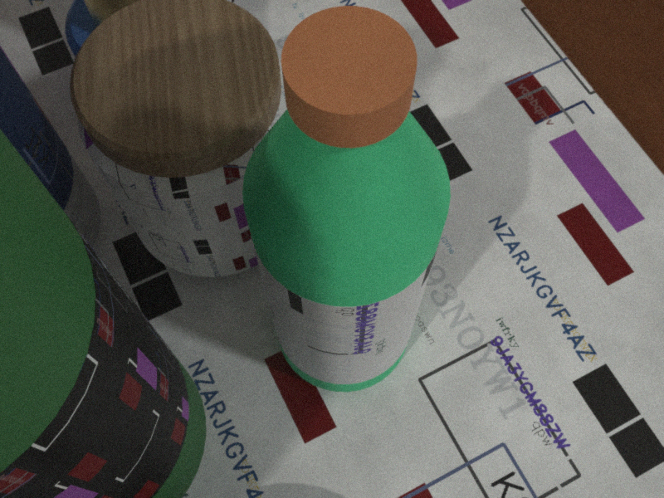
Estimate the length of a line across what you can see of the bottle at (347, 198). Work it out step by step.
Actual size ≈ 5.8 cm
Edge pixels: (247, 168), (442, 227)
Apparent size = sqrt((442 - 247)^2 + (227 - 168)^2) = 204 px
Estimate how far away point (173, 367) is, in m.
0.26
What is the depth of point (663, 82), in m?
1.53
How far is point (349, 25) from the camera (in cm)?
15.8
